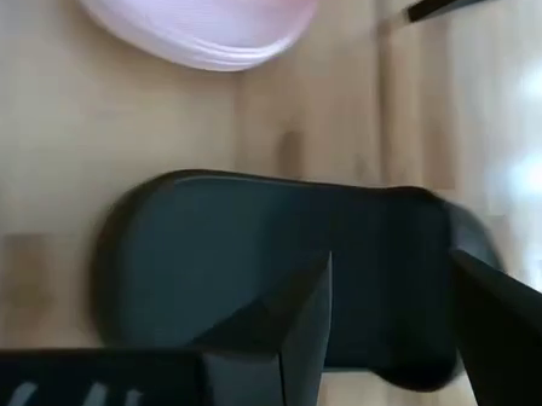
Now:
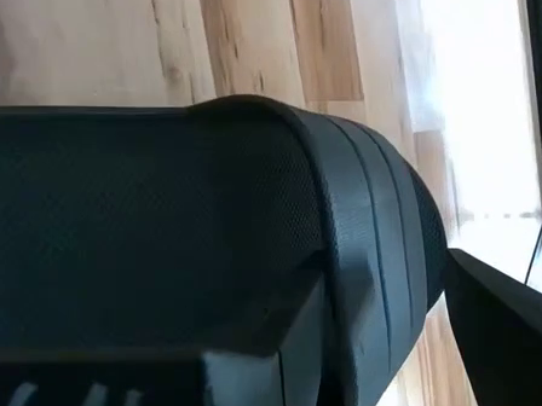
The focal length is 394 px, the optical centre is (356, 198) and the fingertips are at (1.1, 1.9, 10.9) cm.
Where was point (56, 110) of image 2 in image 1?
[316, 186]
